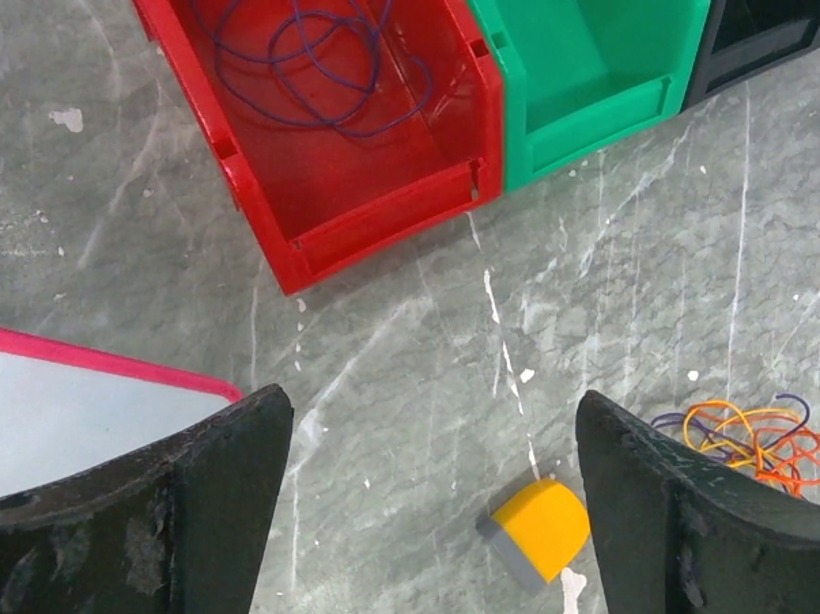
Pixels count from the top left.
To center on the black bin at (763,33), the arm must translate right.
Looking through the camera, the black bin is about 334 mm away.
